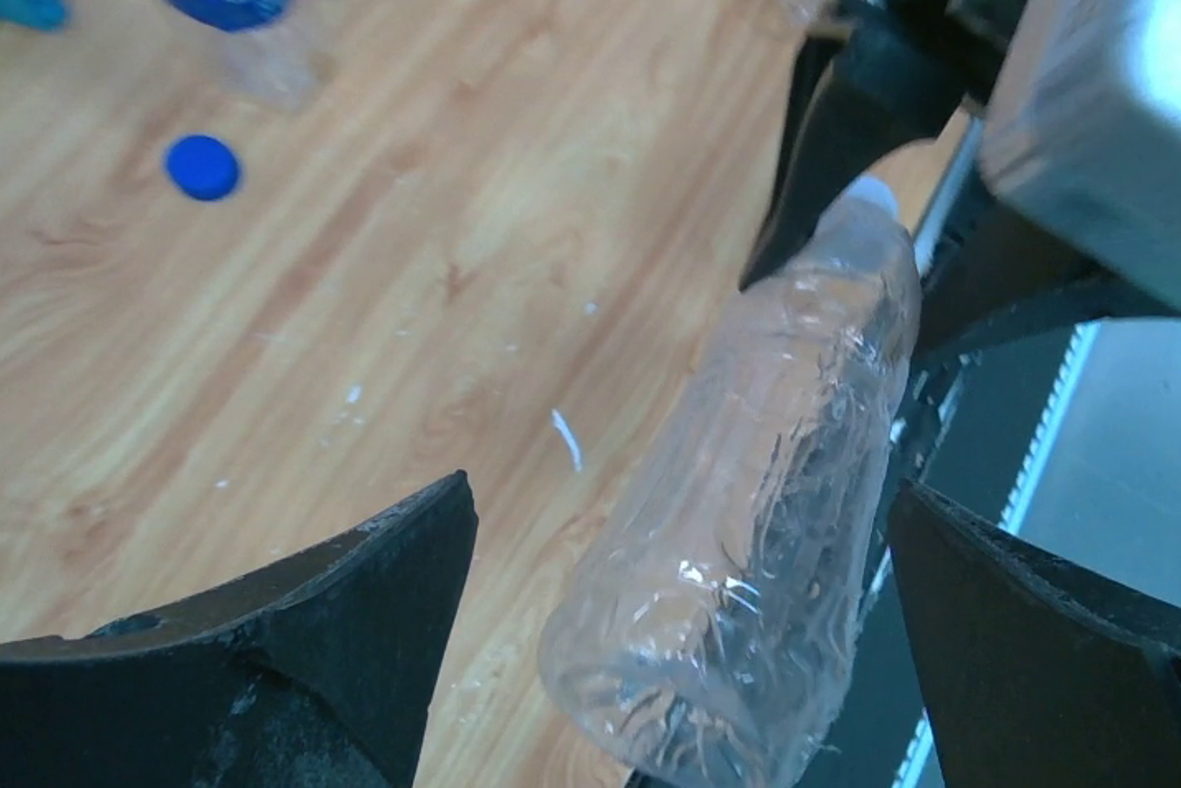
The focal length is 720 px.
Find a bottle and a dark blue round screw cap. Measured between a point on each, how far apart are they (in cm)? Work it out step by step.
Bottle: at (725, 537), depth ≈ 15.5 cm
Dark blue round screw cap: at (200, 164), depth ≈ 34.1 cm
Difference in the image plane ≈ 28.4 cm
Depth difference = 34.1 - 15.5 = 18.6 cm
Total distance = √(difference in the image plane² + depth difference²) = √(28.4² + 18.6²) = 33.9 cm
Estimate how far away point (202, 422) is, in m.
0.333
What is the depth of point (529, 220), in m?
0.384
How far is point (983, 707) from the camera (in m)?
0.102
